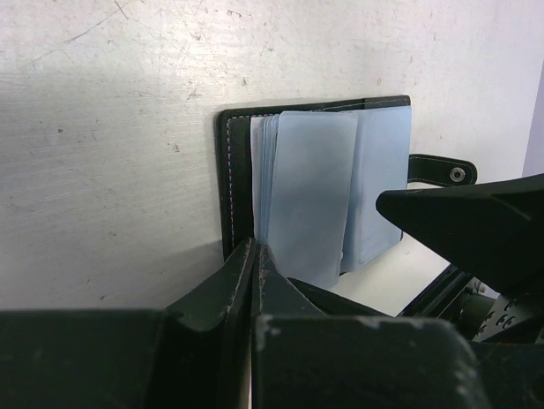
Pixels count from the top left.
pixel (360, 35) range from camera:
18.6 cm
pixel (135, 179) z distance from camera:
11.4 cm
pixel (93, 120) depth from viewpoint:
10.1 cm
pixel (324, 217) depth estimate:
17.5 cm
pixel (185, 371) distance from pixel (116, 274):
8.2 cm
